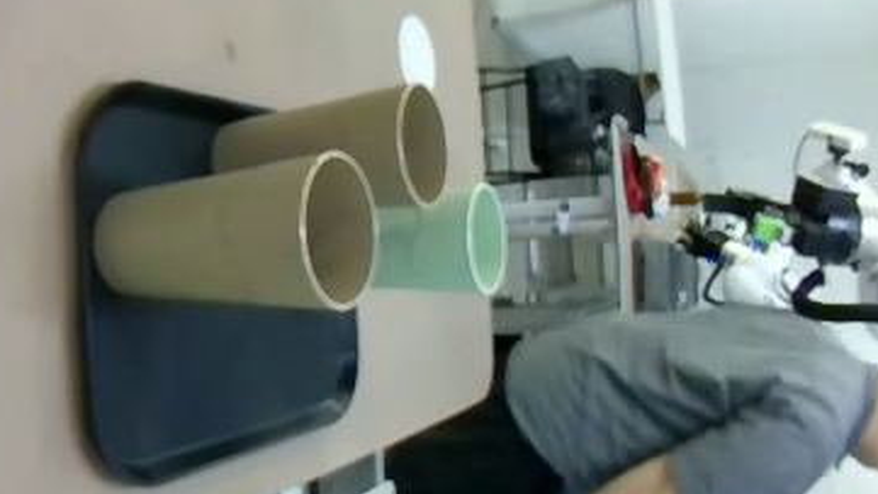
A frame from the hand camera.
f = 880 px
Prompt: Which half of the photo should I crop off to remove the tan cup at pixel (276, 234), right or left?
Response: left

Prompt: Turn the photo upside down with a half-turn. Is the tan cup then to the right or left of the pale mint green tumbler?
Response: right

